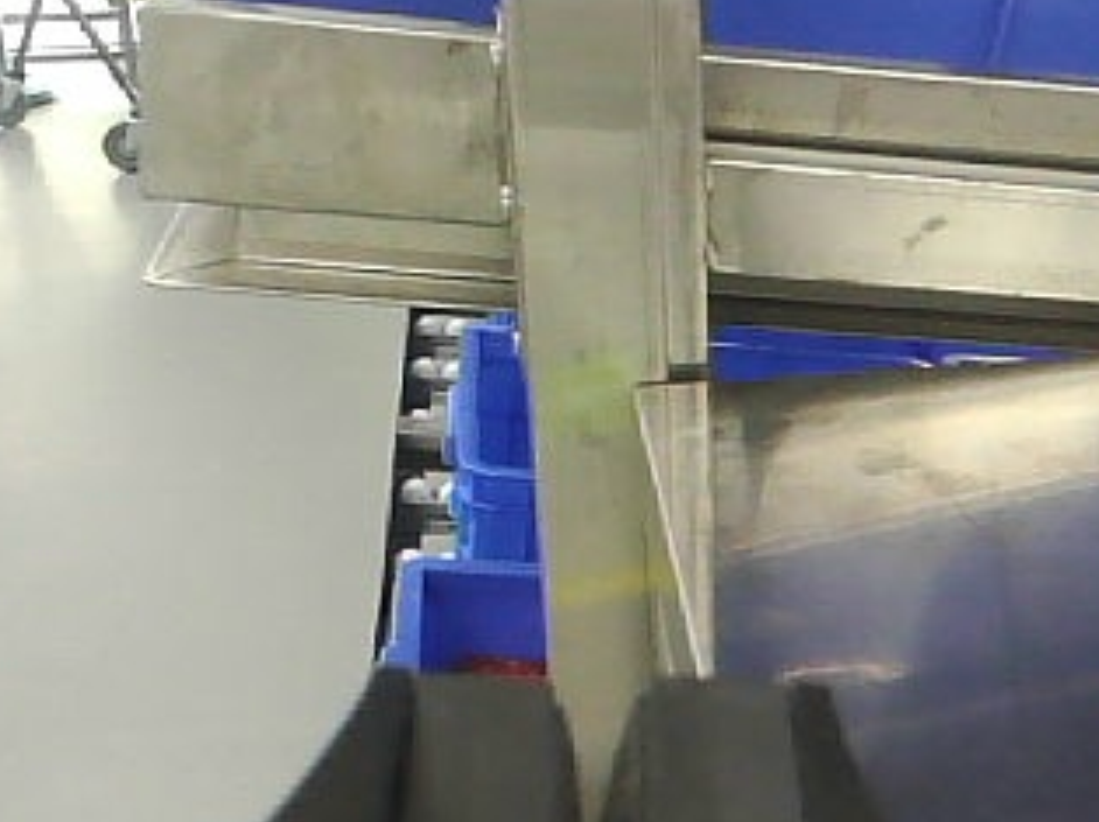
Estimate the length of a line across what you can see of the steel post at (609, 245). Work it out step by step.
Actual size ~ 6.0 cm
Edges: (519, 248), (701, 243)
Size in pixels = sqrt((701 - 519)**2 + (248 - 243)**2) = 182 px
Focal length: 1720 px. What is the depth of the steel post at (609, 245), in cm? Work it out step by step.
Depth = focal length * actual size / size in pixels = 1720 * 6.0 / 182 = 56.7 cm
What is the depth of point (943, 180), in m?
0.570
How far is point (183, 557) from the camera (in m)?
2.009
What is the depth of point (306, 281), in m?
0.632
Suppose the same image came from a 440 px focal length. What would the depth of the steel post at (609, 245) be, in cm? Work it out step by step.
Depth = focal length * actual size / size in pixels = 440 * 6.0 / 182 = 14.5 cm
